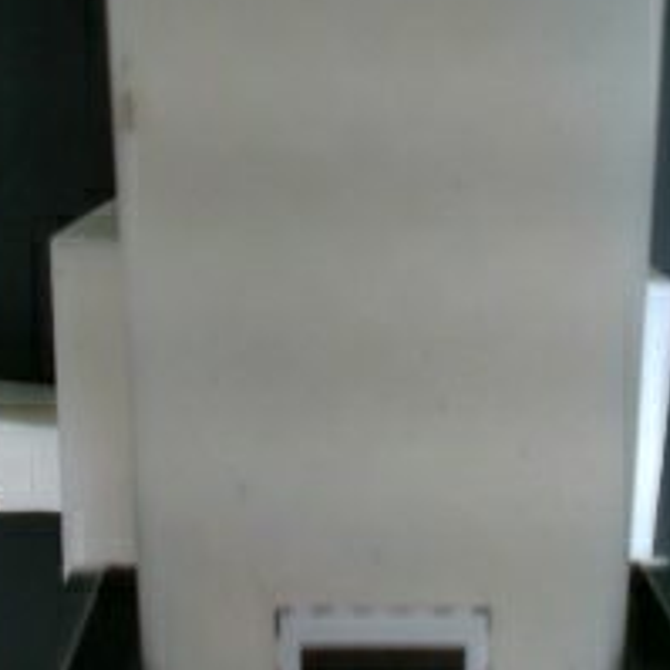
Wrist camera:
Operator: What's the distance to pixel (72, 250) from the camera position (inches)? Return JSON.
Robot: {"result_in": 4.3}
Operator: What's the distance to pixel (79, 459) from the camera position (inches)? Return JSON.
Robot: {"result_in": 4.5}
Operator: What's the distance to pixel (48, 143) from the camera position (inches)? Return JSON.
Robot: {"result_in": 8.9}
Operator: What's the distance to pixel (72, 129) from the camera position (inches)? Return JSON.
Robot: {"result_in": 8.9}
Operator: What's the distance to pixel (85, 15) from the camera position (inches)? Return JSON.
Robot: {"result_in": 8.6}
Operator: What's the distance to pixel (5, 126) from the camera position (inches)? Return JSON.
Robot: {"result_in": 8.8}
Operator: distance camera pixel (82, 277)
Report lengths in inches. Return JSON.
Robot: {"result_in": 4.3}
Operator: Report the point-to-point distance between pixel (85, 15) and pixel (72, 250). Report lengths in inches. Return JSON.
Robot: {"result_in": 5.4}
